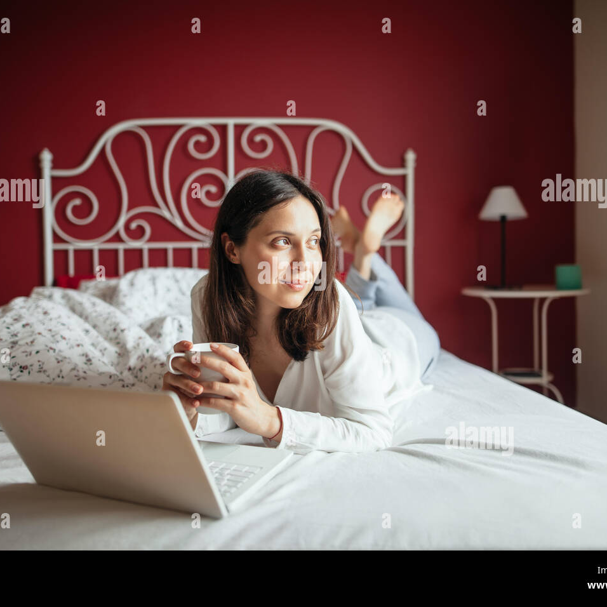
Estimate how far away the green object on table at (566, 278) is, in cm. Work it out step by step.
Edges: (554, 276), (581, 276)
True size ~ 12.2 cm
Size in pixels = 581 - 554 = 27 px
Focal length ~ 510 px
Depth = focal length * true size / size in pixels = 510 * 12.2 / 27 = 230.4 cm
